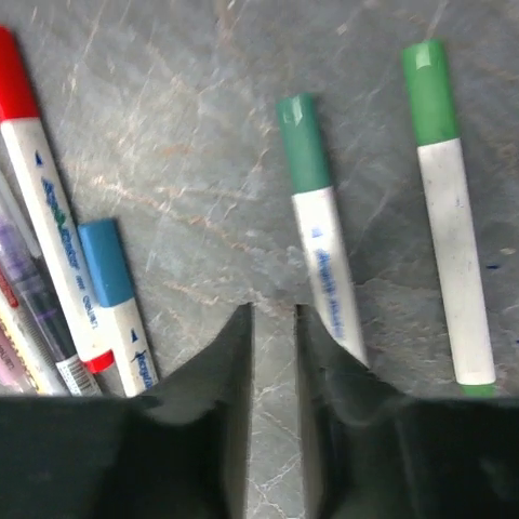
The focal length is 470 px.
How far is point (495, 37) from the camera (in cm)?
14.7
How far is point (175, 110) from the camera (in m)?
0.158
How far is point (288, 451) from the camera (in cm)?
19.0
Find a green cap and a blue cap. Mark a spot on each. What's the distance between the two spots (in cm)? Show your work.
Green cap: pixel (424, 56), depth: about 14.5 cm
Blue cap: pixel (98, 235), depth: about 16.1 cm
Offset in the image plane: about 12.1 cm
Depth offset = 16.1 - 14.5 = 1.6 cm
Distance = sqrt(offset in the image plane^2 + depth offset^2) = sqrt(12.1^2 + 1.6^2) = 12.2 cm
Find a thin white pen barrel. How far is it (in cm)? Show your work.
Position in the image: (439, 156)
Edge pixels: (437, 267), (478, 260)
Apparent span = sqrt((478 - 437)^2 + (267 - 260)^2) = 42 px
Actual span: about 1.4 cm
Depth = focal length * actual span / apparent span = 470 * 1.4 / 42 = 15.7 cm
